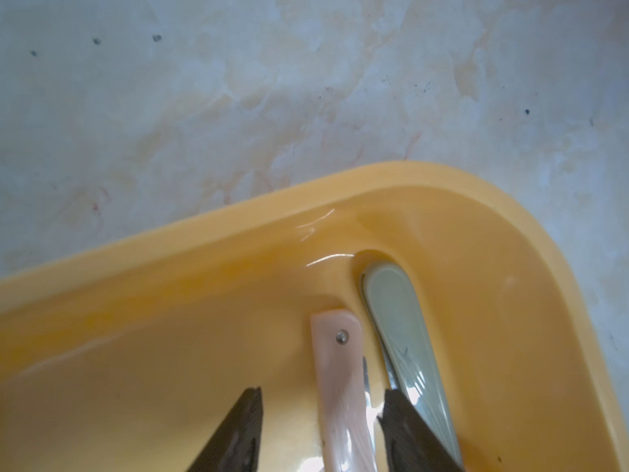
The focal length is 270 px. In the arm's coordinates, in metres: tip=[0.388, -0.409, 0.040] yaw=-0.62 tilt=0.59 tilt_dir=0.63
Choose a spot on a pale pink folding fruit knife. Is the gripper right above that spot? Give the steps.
Pale pink folding fruit knife: pixel (337, 355)
Spot straight below the gripper: (306, 381)
Error right in the image ≈ 0.010 m
Error up in the image ≈ 0.011 m
Image right, in the arm's axes = (cos(yaw), sin(yaw)) = (cos(-0.62), sin(-0.62)) = (0.814, -0.581)
Image up, in the arm's axes = (-sin(yaw), cos(yaw)) = (0.581, 0.814)
Move = error right * image right + error up * image up = 0.010 * (0.814, -0.581) + 0.011 * (0.581, 0.814) = (0.015, 0.003) m
Goal = tip + move = (0.388, -0.409) + (0.015, 0.003) = (0.403, -0.406) m
Distance to move = sqrt(0.015^2 + 0.003^2) = 0.015 m
Lined up (within 0.02 m)? 0.015 < 0.02, so yes
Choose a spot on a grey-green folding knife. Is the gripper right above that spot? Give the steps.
Grey-green folding knife: pixel (401, 321)
Spot straight below the gripper: (306, 381)
Error right in the image ≈ 0.035 m
Error up in the image ≈ 0.020 m
Image right, in the arm's axes = (cos(yaw), sin(yaw)) = (cos(-0.62), sin(-0.62)) = (0.814, -0.581)
Image up, in the arm's axes = (-sin(yaw), cos(yaw)) = (0.581, 0.814)
Move = error right * image right + error up * image up = 0.035 * (0.814, -0.581) + 0.020 * (0.581, 0.814) = (0.040, -0.004) m
Goal = tip + move = (0.388, -0.409) + (0.040, -0.004) = (0.428, -0.413) m
Distance to move = sqrt(0.040^2 + (-0.004)^2) = 0.040 m
Lined up (within 0.02 m)? 0.040 >= 0.02, so no
